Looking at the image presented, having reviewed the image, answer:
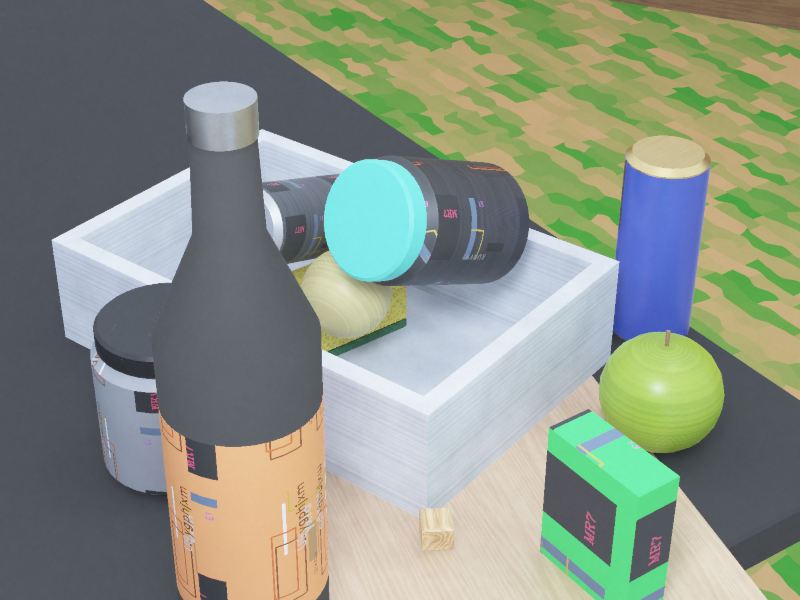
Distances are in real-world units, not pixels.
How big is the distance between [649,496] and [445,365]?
0.255 metres

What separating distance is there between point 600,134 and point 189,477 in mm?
2697

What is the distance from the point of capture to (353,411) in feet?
2.752

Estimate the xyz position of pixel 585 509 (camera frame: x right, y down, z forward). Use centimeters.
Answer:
(9.6, 10.8, 76.9)

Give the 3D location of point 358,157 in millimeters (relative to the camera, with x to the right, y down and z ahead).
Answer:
(-34, -116, 1212)

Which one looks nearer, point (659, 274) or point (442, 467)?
point (442, 467)

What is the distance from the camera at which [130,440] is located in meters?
0.834

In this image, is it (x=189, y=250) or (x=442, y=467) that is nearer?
(x=189, y=250)

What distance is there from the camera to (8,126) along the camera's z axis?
125.7cm

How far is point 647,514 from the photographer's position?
0.738 meters

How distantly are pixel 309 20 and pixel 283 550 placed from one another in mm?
3234

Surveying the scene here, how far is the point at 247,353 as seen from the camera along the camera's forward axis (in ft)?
2.091

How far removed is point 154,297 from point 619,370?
0.892 ft

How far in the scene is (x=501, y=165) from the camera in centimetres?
315.8

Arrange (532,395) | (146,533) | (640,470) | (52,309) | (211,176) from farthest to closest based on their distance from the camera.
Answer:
(52,309)
(532,395)
(146,533)
(640,470)
(211,176)

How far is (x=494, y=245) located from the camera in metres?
0.904

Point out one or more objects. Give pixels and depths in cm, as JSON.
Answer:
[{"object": "bottle", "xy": [239, 381], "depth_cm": 63.9}, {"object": "can", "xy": [659, 235], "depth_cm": 93.4}]

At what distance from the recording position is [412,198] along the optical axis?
849 millimetres
